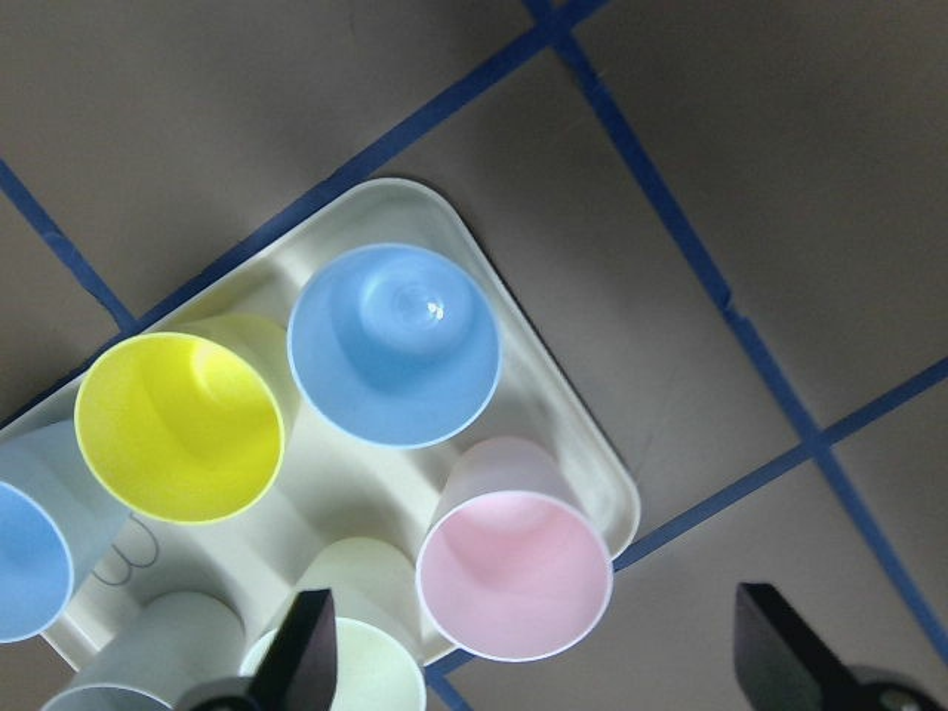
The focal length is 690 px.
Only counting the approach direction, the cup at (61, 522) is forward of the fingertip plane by 0.091 m.
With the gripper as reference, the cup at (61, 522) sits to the left.
